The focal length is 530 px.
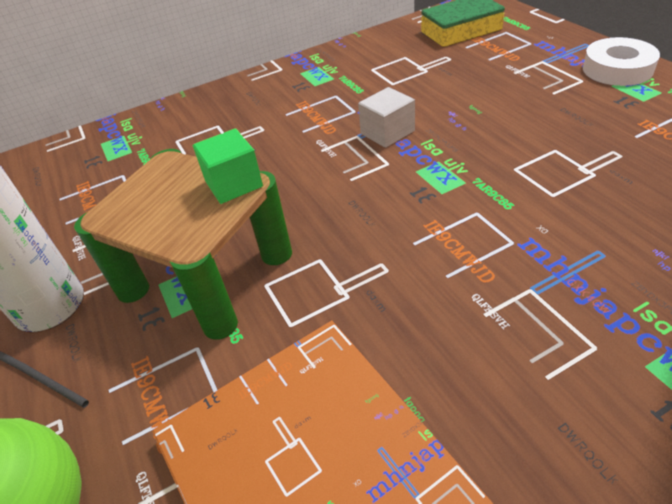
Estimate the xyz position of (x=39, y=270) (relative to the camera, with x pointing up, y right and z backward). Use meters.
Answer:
(-0.012, -0.202, -0.360)

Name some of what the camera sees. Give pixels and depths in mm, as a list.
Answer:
- block (386,117): 486 mm
- sponge (461,20): 629 mm

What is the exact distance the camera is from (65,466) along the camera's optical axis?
0.27 meters

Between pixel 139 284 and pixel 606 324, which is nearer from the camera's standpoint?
pixel 606 324

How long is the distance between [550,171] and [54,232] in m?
0.44

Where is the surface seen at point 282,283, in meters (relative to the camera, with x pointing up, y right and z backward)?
(-0.024, -0.040, -0.400)

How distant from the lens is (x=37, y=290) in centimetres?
36.4

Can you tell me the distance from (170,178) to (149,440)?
0.18 m

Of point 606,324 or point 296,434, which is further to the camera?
point 606,324

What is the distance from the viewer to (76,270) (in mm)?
434

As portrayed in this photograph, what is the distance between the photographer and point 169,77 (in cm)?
81.6

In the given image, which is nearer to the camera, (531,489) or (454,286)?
(531,489)

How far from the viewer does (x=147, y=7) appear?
743mm

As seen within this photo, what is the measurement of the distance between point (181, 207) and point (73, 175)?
0.788 ft

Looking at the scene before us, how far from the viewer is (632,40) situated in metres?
0.57

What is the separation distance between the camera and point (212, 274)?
332 mm

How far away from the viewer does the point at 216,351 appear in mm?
362

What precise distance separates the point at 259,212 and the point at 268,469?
0.17 m
